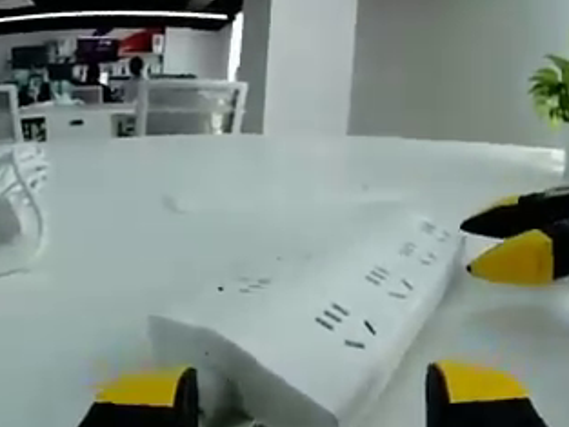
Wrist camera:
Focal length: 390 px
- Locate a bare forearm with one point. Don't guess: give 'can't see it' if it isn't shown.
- can't see it
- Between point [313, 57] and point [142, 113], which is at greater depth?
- point [313, 57]
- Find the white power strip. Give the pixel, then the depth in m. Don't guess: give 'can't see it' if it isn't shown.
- [315, 320], 0.14 m
